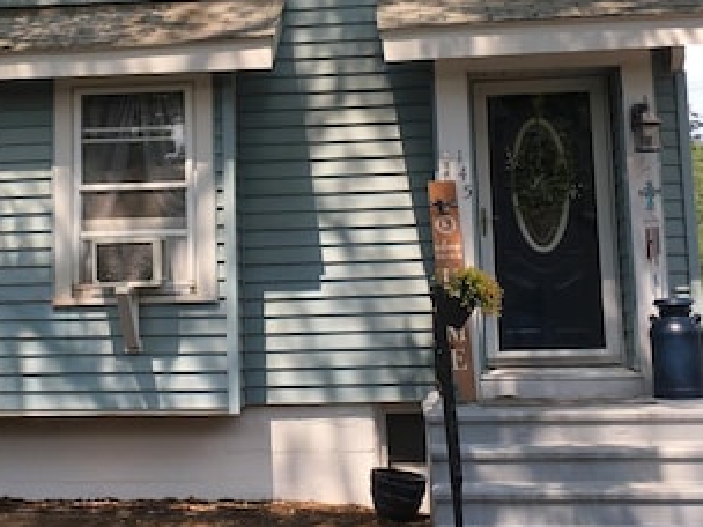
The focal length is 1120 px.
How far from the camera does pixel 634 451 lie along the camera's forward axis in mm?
6737

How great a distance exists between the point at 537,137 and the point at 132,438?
389cm

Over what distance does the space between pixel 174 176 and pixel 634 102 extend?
3.44 meters

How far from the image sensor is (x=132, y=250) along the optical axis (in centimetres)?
843

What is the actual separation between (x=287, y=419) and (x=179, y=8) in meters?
3.33

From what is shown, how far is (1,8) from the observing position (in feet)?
29.1

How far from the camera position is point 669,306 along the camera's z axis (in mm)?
7671

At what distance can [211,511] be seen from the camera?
8420mm

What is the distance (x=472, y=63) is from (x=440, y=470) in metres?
3.16

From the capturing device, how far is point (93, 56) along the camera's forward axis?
789cm

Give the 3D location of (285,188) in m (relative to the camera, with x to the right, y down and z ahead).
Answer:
(-0.52, -0.59, 8.78)

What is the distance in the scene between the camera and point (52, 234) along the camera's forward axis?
848cm

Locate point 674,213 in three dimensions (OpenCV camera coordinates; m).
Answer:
(2.36, -0.38, 8.54)

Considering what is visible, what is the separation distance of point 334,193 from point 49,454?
9.92 ft

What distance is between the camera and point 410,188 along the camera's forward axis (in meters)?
8.75

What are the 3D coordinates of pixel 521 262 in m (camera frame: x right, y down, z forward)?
(1.28, -0.02, 8.72)

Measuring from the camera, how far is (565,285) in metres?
8.67

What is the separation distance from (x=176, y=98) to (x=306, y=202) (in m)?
1.29
